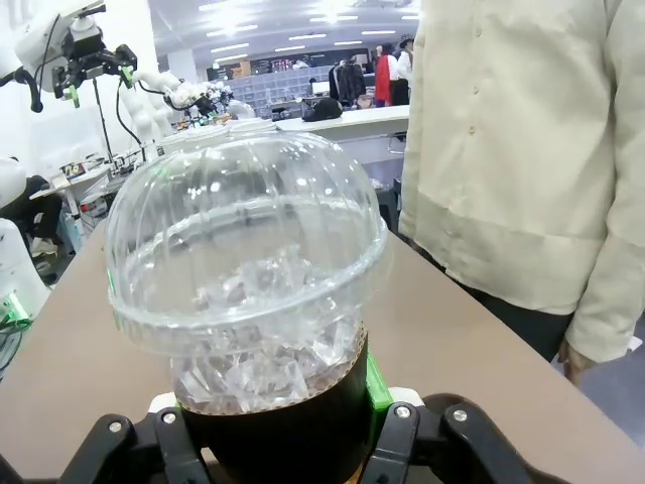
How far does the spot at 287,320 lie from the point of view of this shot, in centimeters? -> 8.6 cm.
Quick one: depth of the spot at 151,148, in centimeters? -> 222.0 cm.
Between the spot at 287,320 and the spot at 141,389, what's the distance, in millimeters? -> 304 mm.
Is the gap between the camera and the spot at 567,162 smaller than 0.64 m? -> Yes.
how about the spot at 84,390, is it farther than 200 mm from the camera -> Yes.
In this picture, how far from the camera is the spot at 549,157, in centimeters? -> 38.0 cm.
